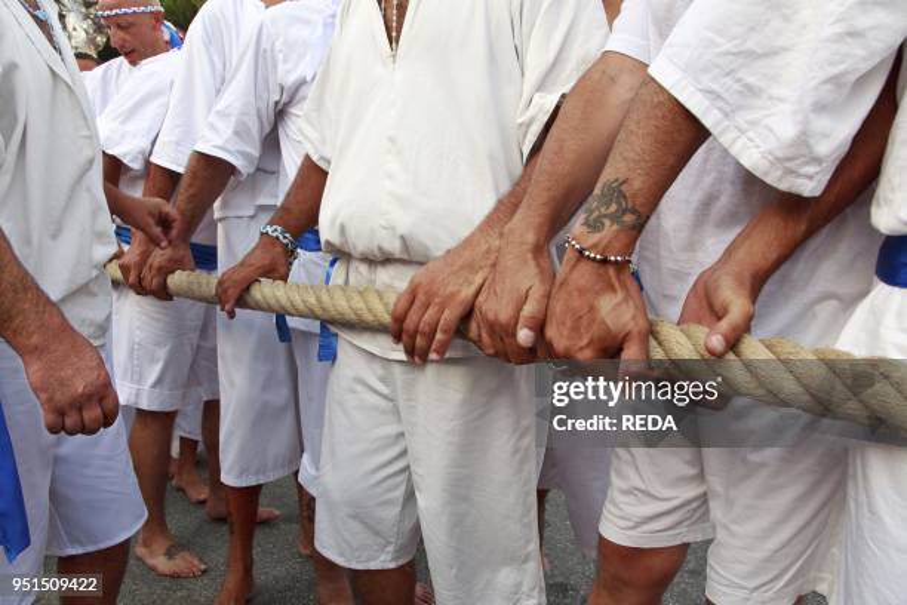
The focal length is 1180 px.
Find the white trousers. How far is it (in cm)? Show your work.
Position in the image: (254, 378)
Edges: (239, 218), (263, 482)
Apparent size = √((263 - 239)² + (482 - 218)²) = 265 px
True size ≈ 56.0 cm
Depth = focal length · true size / apparent size = 1180 · 56.0 / 265 = 249.4 cm
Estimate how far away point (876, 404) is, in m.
1.480
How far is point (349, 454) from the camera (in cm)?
196.9
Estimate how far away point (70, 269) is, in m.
1.898
